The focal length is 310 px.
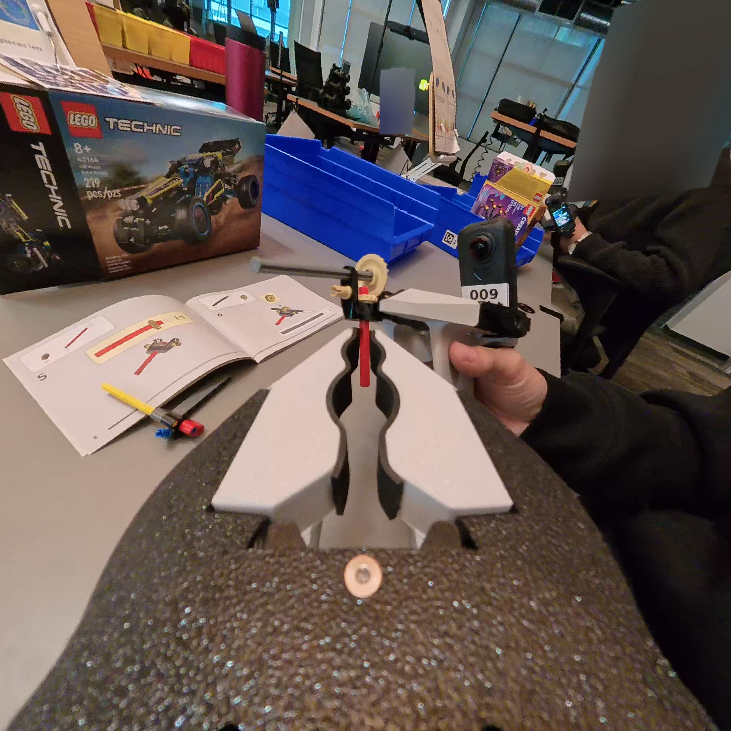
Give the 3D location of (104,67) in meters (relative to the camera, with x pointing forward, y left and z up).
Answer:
(0.306, 0.260, 0.296)

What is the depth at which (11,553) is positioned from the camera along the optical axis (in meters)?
0.142

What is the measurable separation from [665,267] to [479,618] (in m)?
1.067

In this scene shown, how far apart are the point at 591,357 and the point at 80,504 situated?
50.82 inches

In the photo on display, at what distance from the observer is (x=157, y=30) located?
4.363 feet

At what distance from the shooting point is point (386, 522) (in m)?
0.201

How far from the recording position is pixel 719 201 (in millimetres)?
717

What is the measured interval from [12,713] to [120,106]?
350mm

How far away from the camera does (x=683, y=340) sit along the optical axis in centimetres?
314.9

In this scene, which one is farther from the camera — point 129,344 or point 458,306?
point 129,344

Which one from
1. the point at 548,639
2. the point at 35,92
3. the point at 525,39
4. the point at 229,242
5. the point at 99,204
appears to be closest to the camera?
the point at 548,639

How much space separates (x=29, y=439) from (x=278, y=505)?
21.0 centimetres

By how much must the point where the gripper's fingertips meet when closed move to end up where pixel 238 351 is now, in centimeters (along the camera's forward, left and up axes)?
(10.1, 10.5, -0.3)

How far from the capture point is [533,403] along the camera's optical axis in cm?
23.4

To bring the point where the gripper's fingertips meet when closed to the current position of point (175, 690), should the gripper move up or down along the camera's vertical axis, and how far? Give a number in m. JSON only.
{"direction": "down", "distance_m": 0.056}

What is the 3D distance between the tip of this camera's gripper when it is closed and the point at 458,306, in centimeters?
5.5

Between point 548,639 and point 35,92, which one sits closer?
point 548,639

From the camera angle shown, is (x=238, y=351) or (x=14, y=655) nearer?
(x=14, y=655)

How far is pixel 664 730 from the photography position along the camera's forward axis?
37 millimetres

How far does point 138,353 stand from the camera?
0.728 feet

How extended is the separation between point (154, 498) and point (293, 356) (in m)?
0.229

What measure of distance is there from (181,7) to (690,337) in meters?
4.684

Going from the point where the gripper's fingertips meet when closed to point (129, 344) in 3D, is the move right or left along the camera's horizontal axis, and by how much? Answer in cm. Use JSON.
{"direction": "left", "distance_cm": 17.3}

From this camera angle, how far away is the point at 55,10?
0.272m

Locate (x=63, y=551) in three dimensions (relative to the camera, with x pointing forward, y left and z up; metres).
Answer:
(0.147, 0.145, -0.089)

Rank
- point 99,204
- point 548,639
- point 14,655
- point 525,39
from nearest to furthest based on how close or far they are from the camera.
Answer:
point 548,639
point 14,655
point 99,204
point 525,39

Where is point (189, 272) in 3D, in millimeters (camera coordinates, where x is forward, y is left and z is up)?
(341, 196, 103)
